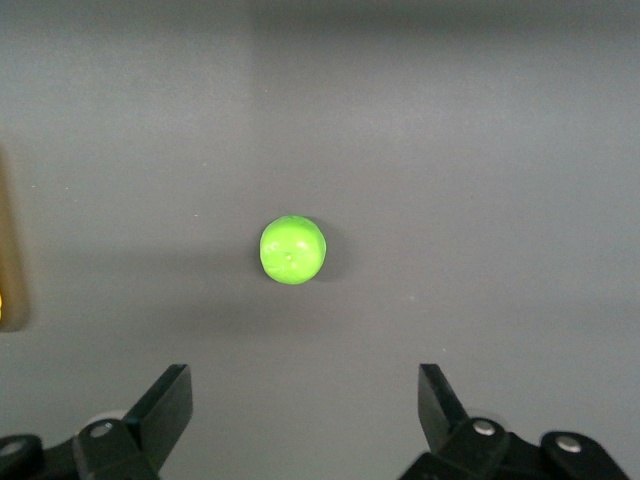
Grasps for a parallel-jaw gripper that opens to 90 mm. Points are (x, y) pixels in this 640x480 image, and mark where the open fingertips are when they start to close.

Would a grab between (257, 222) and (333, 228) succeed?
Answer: No

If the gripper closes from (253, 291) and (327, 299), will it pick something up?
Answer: No

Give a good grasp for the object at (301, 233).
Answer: [[256, 233], [329, 264]]

